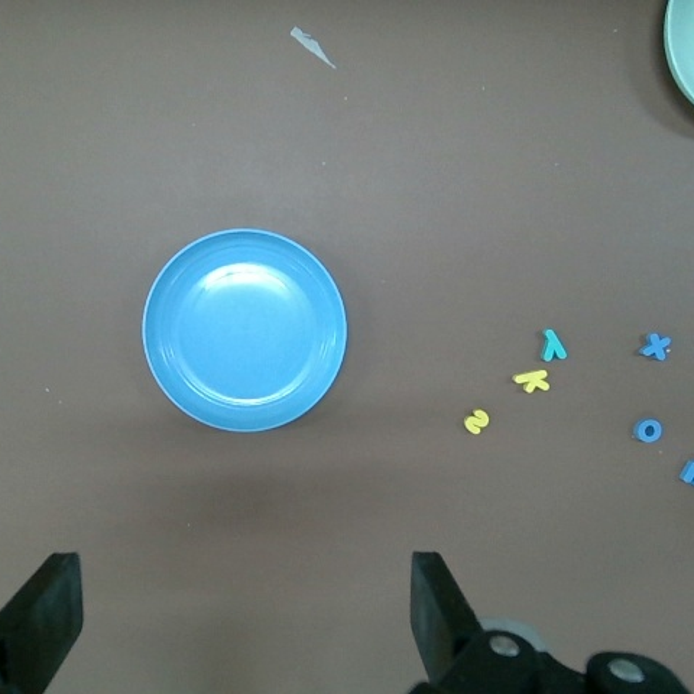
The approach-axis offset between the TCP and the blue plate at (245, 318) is 40.2 cm.
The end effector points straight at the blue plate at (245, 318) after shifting 2.9 cm left and 6.2 cm up.
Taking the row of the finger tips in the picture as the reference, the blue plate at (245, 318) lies above it.
